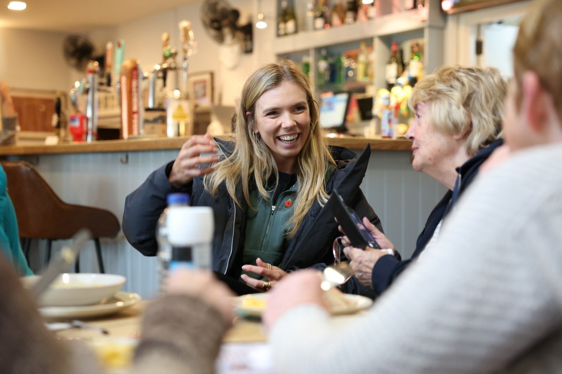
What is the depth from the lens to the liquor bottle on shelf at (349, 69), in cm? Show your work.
Opposite edges: (349, 57), (351, 81)
Real size across the line of sight ≈ 21.0 cm
Size in pixels = √((351 − 349)² + (81 − 57)²) = 24 px
Focal length ≈ 650 px
Distance = focal length × real size ÷ size in pixels = 650 × 21.0 ÷ 24 = 568.8 cm
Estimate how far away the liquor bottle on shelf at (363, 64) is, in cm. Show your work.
Opposite edges: (363, 41), (362, 81)
Real size across the line of sight ≈ 33.5 cm
Size in pixels = √((363 − 362)² + (81 − 41)²) = 40 px
Distance = focal length × real size ÷ size in pixels = 650 × 33.5 ÷ 40 = 544.4 cm
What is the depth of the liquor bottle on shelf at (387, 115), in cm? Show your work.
Opposite edges: (387, 93), (387, 137)
Real size across the line of sight ≈ 22.4 cm
Size in pixels = 137 − 93 = 44 px
Distance = focal length × real size ÷ size in pixels = 650 × 22.4 ÷ 44 = 330.9 cm
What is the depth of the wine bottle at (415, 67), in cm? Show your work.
Opposite edges: (413, 43), (413, 86)
Real size across the line of sight ≈ 32.8 cm
Size in pixels = 86 − 43 = 43 px
Distance = focal length × real size ÷ size in pixels = 650 × 32.8 ÷ 43 = 495.8 cm
